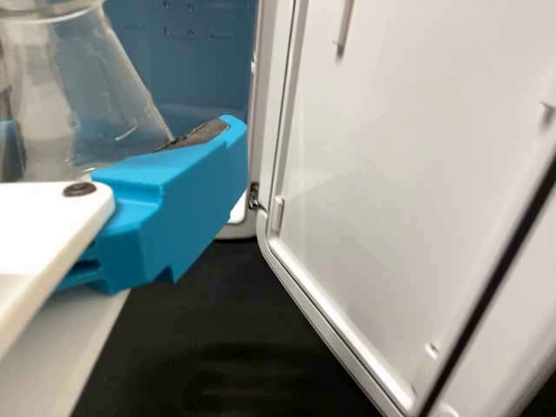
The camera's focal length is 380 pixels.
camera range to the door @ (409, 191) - 8.5 inches.
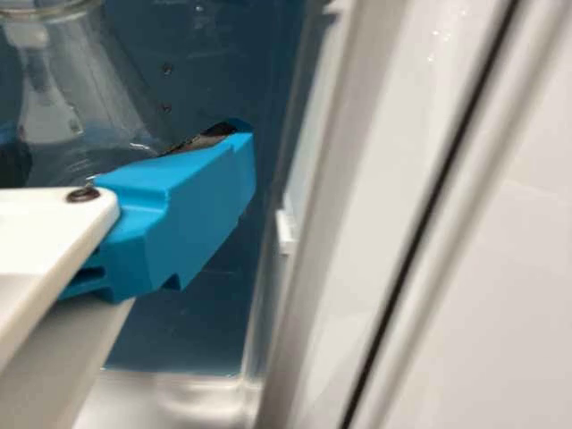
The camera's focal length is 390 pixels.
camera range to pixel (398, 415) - 5.0 inches.
